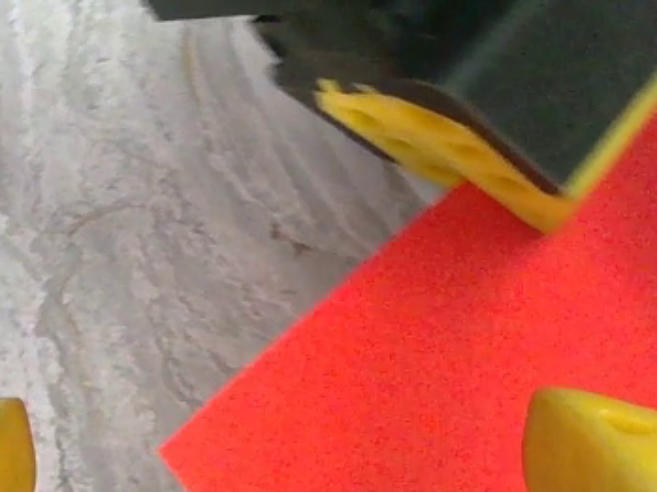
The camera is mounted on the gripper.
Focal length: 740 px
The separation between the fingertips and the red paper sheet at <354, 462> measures 5.0 centimetres.
